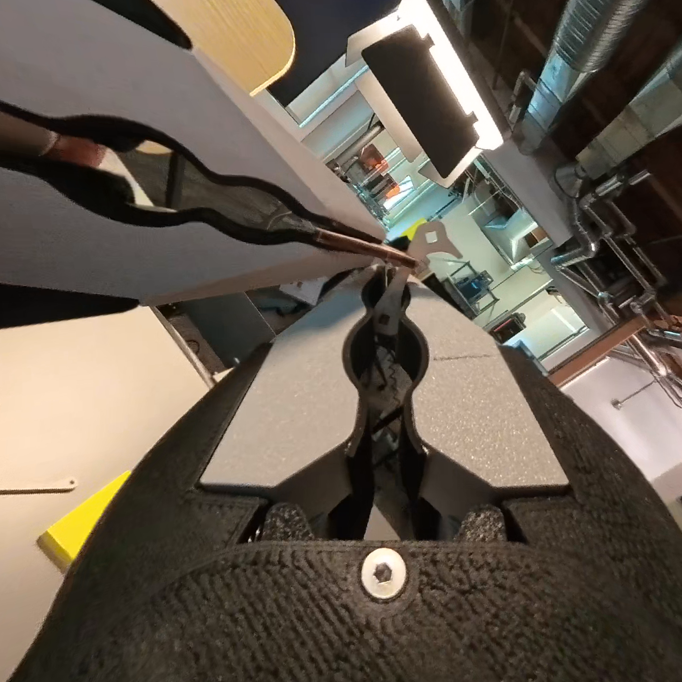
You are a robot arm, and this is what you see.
[INFO] more distant of the surface at (x=197, y=37) / the surface at (x=654, y=127): surface at (x=654, y=127)
[INFO] 3D distance between the surface at (x=197, y=37) and the surface at (x=88, y=100) (centimeters): 46.6
[INFO] nearer the camera, the surface at (x=630, y=633) or the surface at (x=67, y=121): surface at (x=630, y=633)
[INFO] the surface at (x=88, y=100) camera distance (centimeters): 8.1
[INFO] the surface at (x=546, y=465) depth value (centimeters): 6.6
[INFO] the surface at (x=282, y=268) depth from viewpoint (centimeters): 10.6
